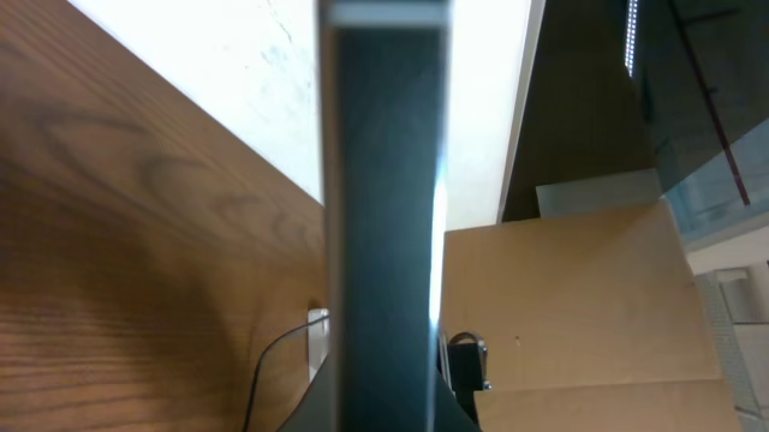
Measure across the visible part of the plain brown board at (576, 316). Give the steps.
Physical size ~ 40.4 cm
Edge pixels: (563, 219), (586, 384)
Size in pixels = sqrt((586 - 563)**2 + (384 - 219)**2) = 167 px
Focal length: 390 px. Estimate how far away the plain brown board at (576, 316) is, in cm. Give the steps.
Depth = focal length * physical size / size in pixels = 390 * 40.4 / 167 = 94.3 cm
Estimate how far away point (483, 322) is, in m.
1.01
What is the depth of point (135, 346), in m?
0.31
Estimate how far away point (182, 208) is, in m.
0.39
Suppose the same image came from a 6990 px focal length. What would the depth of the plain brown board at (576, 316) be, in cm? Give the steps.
Depth = focal length * physical size / size in pixels = 6990 * 40.4 / 167 = 1691.0 cm
